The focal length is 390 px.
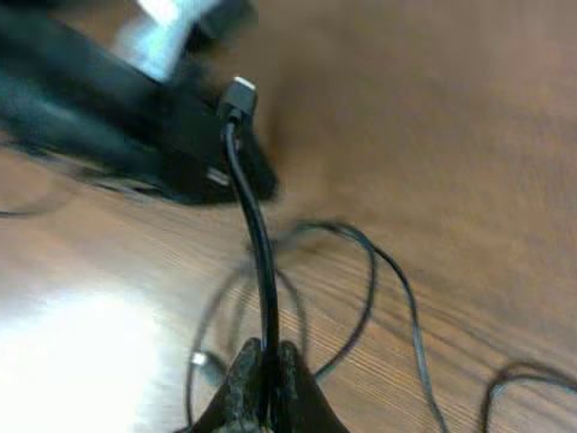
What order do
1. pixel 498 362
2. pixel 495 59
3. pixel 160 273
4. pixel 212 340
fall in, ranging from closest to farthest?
pixel 498 362, pixel 495 59, pixel 212 340, pixel 160 273

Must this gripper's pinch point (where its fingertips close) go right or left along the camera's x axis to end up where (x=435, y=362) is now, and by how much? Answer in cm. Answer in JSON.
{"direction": "right", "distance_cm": 9.2}

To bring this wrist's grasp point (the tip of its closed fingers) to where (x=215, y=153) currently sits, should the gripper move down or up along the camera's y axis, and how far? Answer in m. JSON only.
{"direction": "up", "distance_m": 0.066}

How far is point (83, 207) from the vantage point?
351mm

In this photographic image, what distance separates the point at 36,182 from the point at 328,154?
0.296 m

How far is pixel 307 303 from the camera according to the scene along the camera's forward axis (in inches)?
10.57

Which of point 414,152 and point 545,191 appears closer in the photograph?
point 545,191

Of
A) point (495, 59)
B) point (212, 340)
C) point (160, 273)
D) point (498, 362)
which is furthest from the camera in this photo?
point (160, 273)

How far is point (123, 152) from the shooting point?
17.8 centimetres

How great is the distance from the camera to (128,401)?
0.302m

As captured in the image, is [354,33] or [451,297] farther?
[354,33]

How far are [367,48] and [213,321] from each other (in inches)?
9.07

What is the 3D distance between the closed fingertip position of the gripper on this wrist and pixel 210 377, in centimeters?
21.2

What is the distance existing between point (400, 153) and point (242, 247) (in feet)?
0.429

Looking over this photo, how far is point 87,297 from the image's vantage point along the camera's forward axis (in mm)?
332

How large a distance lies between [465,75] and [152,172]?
210 mm

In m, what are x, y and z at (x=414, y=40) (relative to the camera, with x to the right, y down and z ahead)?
(0.088, -0.123, 0.274)

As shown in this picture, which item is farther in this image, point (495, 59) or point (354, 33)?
point (354, 33)

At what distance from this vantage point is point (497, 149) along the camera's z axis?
245mm

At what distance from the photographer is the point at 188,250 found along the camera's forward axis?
1.005 ft

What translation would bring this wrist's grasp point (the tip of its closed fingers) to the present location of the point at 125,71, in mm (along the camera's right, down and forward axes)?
(-70, -100, 78)

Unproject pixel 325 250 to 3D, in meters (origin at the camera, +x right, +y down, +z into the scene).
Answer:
(0.025, 0.024, 0.270)

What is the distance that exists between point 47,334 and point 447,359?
0.329m

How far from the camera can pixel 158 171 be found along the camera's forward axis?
17.5 cm

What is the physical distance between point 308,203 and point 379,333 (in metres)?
0.099

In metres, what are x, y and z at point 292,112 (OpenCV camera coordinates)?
(0.003, -0.079, 0.296)

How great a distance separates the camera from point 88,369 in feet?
1.049
